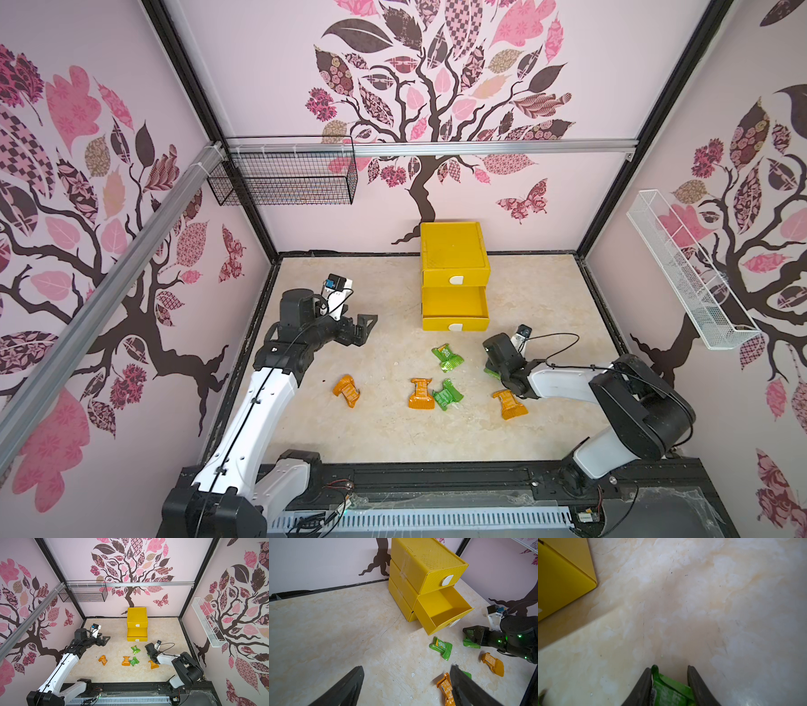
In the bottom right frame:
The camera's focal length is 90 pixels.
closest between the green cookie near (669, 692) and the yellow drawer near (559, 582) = the green cookie
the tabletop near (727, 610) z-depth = 4.4 in
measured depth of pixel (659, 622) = 4.8 in
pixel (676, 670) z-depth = 4.1 in
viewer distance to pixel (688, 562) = 5.5 in
